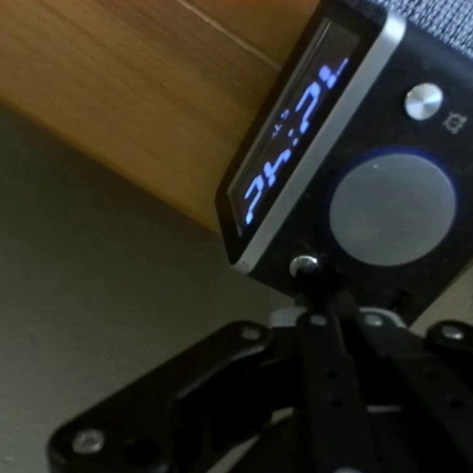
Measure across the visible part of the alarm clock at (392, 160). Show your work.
Physical size ≈ 7.6 cm
Edges: (328, 265), (459, 52)
Apparent size = √((459 − 328)² + (265 − 52)²) = 250 px
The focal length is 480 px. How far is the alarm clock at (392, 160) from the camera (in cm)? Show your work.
Distance from the camera = focal length × physical size / apparent size = 480 × 7.6 / 250 = 14.6 cm
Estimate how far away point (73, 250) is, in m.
0.52
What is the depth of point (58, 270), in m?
0.49
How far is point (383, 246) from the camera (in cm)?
16.1
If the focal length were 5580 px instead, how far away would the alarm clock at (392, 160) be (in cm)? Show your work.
Distance from the camera = focal length × physical size / apparent size = 5580 × 7.6 / 250 = 169.6 cm
